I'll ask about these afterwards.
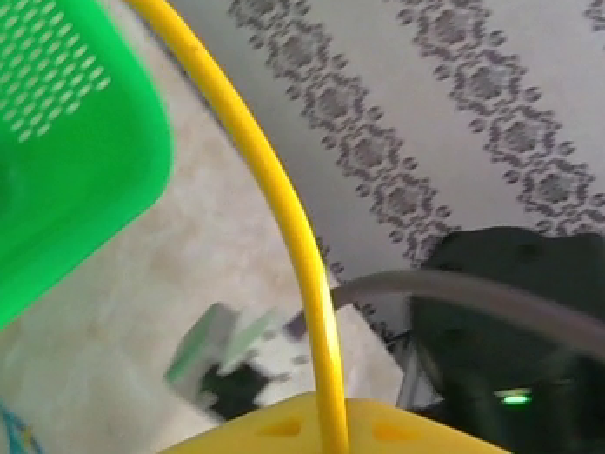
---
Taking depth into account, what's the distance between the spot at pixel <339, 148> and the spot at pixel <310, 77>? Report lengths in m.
~0.076m.
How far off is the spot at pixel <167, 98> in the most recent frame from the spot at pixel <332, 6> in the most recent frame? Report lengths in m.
~0.172m.
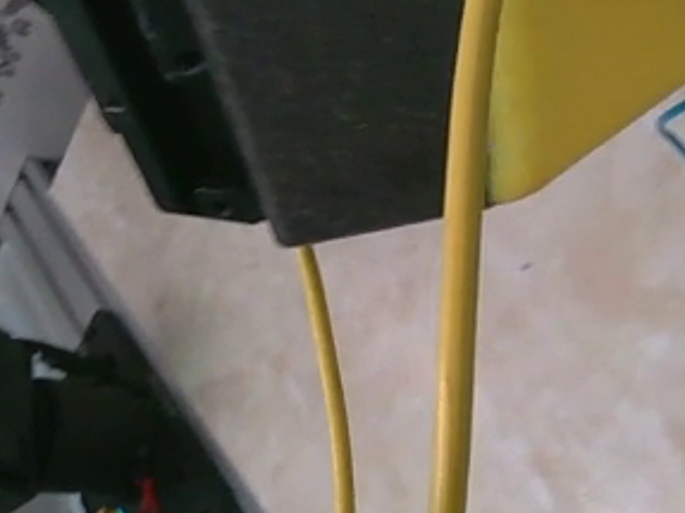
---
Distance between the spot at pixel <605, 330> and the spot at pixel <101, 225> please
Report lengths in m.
~0.414m.
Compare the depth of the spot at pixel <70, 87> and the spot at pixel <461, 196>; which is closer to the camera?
The spot at pixel <461, 196>.
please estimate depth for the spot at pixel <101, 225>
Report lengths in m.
~0.656m.
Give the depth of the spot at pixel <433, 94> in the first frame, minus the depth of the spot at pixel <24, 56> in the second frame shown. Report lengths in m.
-0.122m.
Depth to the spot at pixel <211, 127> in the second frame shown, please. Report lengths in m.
~0.136m.
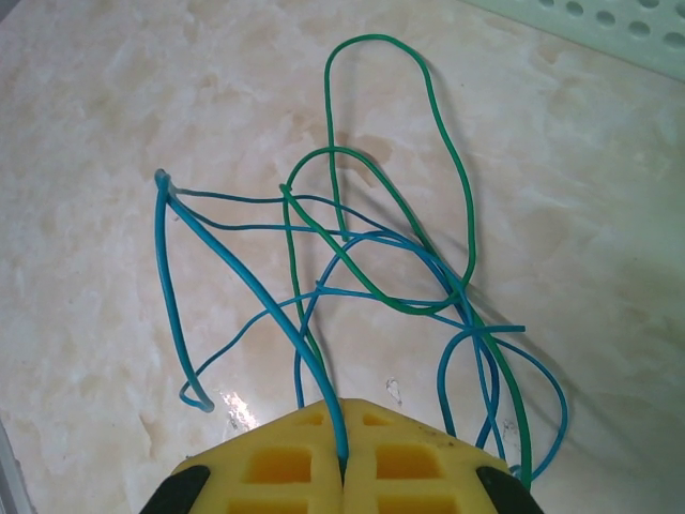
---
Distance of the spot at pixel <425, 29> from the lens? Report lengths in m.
~0.249m.
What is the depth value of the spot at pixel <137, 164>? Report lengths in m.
~0.307m.
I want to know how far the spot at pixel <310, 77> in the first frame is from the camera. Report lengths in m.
~0.647m.
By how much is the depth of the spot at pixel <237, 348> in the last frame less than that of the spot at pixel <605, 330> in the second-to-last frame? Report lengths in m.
0.110m.
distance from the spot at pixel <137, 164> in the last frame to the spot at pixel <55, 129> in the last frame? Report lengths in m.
~0.124m.
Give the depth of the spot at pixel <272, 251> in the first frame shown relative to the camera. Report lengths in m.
~0.593m.
